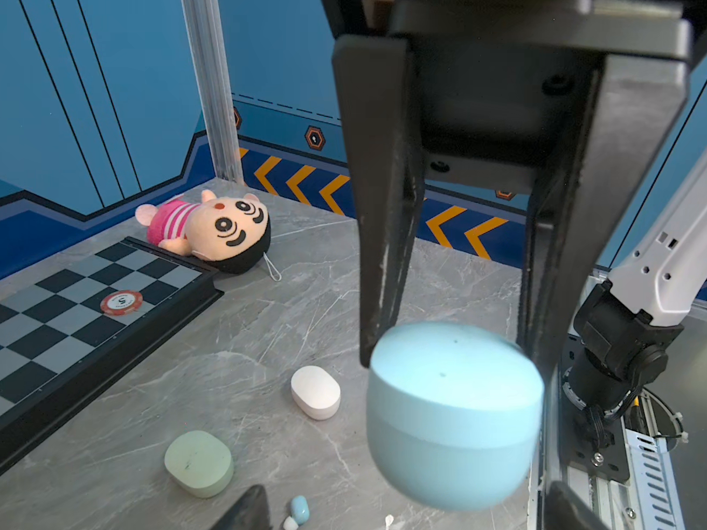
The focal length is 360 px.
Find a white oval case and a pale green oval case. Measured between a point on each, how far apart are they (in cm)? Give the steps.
White oval case: pixel (316, 392), depth: about 38.3 cm
Pale green oval case: pixel (199, 464), depth: about 31.3 cm
Difference across the image: about 9.2 cm
Depth difference = 38.3 - 31.3 = 7.0 cm
Straight-line distance = sqrt(difference across the image^2 + depth difference^2) = sqrt(9.2^2 + 7.0^2) = 11.6 cm
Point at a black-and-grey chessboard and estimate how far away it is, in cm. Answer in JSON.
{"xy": [15, 326], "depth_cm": 38.0}
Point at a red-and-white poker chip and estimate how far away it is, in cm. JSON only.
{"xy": [120, 302], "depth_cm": 42.2}
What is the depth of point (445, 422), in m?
0.067
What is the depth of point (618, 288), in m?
0.355
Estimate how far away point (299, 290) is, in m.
0.543
